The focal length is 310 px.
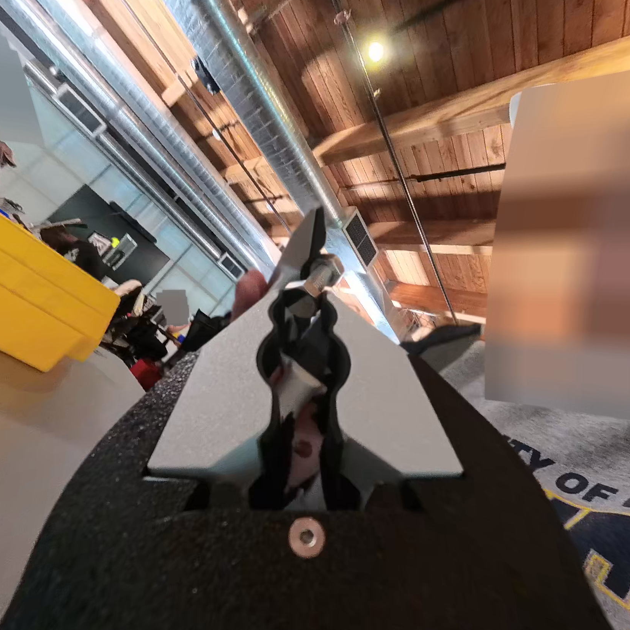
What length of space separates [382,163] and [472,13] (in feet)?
4.59

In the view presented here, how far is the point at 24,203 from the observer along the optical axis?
482.0cm

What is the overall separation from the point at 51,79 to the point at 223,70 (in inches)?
175.53

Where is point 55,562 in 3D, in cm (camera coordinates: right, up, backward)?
(-4.2, -4.0, -4.7)

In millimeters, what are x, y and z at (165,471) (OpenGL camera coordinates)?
(-31, -32, -61)

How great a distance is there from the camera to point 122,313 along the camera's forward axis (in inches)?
125.52

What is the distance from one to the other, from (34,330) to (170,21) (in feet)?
15.39

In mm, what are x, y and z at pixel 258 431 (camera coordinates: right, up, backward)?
(-13, -27, -69)

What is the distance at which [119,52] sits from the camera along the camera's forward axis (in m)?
3.66

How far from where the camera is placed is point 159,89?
4.50 meters

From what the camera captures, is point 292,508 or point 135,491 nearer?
point 135,491

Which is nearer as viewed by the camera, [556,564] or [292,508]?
[556,564]

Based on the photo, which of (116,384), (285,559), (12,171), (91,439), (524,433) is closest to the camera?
(285,559)

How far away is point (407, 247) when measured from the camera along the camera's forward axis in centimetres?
370.9

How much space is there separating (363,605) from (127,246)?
312.7cm

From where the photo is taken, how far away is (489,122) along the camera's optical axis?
2.19 m

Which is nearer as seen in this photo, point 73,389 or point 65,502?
point 65,502

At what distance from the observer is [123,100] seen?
14.219ft

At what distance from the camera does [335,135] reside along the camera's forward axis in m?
3.42

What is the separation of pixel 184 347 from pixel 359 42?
9.574ft

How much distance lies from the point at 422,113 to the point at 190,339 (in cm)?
271.0

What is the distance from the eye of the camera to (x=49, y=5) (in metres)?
3.30

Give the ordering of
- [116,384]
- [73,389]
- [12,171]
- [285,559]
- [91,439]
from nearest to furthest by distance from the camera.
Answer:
[285,559] → [91,439] → [73,389] → [116,384] → [12,171]
